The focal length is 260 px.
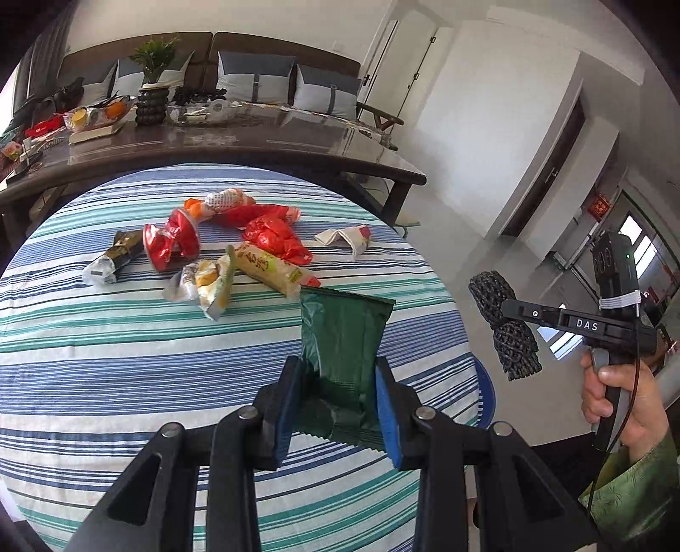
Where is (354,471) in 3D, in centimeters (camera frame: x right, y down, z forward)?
(1.5, 13.6, 16.6)

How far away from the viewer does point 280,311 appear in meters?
0.255

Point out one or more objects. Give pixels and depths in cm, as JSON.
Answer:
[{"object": "green wrapper", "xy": [344, 336], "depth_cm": 10.7}, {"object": "striped tabletop", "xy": [128, 361], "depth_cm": 16.1}]

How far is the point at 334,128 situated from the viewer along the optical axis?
0.924 meters

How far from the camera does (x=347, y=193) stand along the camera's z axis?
1.041 meters

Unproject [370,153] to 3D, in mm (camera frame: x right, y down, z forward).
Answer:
(113, -456, 757)

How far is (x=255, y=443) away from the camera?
63 mm

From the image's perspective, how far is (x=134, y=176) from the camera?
0.349 meters

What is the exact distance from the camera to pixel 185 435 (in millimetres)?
62

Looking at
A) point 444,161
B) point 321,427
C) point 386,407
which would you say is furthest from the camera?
point 444,161

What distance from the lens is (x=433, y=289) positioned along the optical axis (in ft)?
1.217

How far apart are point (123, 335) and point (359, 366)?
0.210m

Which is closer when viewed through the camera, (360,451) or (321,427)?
(321,427)

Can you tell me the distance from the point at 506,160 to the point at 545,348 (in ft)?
5.337

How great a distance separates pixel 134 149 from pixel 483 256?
2144mm

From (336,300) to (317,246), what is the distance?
0.251 metres

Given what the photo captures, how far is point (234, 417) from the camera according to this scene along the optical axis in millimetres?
69

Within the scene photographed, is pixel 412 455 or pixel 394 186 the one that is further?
pixel 394 186
